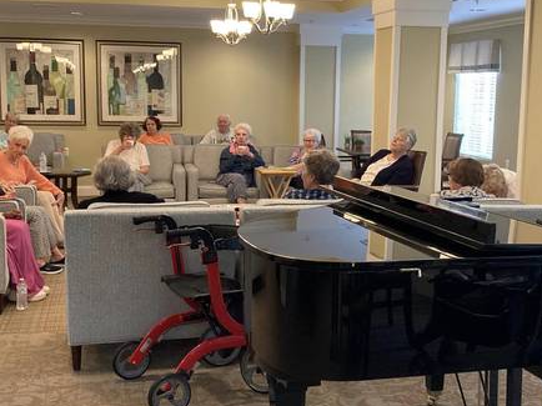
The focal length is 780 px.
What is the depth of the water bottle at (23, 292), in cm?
519.9
